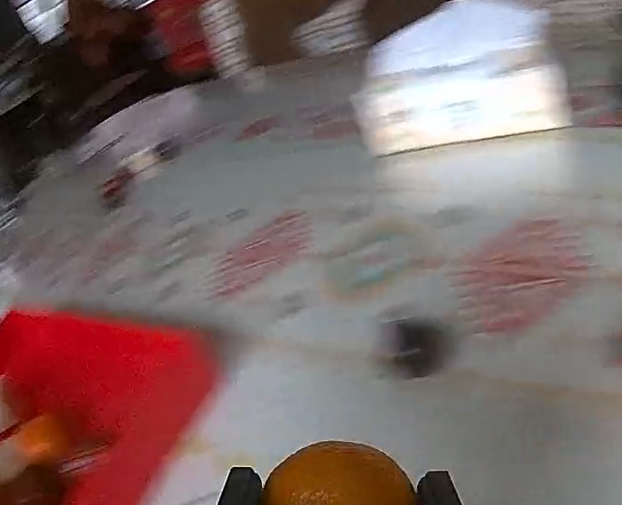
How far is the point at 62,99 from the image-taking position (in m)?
3.331

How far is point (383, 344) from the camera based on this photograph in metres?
0.270

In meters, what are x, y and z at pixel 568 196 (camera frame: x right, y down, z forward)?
(0.154, -0.038, 0.310)

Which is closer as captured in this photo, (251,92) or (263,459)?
(263,459)

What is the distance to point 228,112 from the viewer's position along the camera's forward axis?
2.275 ft

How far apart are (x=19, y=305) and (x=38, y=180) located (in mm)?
470

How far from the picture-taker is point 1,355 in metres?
0.398

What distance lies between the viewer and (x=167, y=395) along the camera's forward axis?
0.860 ft

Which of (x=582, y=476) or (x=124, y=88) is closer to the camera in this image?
(x=582, y=476)

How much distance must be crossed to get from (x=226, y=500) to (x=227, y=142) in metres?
0.536

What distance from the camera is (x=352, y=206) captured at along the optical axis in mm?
387

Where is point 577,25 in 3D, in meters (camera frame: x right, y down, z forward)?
(0.299, -0.274, 0.552)

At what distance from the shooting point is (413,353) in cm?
23.4

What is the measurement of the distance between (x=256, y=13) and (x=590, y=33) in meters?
0.646

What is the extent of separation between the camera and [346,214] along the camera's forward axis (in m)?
0.383

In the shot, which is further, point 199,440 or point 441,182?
point 441,182

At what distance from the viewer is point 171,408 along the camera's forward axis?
26.4cm

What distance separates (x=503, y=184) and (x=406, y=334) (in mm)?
155

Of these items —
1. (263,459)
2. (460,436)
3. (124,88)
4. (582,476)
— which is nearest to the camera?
(582,476)

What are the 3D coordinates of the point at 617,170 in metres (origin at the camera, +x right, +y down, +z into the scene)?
(0.193, -0.059, 0.313)

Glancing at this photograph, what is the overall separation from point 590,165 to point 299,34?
0.743 metres

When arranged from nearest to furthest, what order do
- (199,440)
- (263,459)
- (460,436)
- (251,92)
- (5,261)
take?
(460,436) < (263,459) < (199,440) < (5,261) < (251,92)

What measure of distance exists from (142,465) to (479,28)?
372mm
